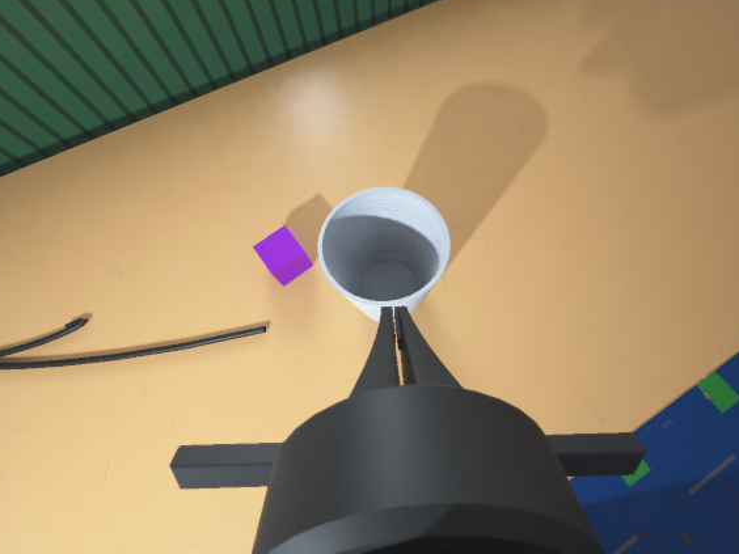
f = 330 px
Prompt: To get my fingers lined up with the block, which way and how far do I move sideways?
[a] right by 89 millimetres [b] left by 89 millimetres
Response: b

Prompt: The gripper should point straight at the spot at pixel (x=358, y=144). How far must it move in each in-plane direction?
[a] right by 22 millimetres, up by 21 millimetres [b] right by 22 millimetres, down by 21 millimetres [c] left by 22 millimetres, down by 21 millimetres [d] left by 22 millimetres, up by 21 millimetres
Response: d

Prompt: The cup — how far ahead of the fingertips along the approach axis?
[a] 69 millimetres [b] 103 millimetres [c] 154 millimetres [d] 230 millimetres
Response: c

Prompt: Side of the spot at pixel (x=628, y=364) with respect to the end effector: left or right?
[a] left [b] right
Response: b

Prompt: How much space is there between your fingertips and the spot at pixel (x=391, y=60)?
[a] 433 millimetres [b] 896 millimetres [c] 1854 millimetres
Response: a

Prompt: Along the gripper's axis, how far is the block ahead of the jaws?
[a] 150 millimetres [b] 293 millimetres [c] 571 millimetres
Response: a

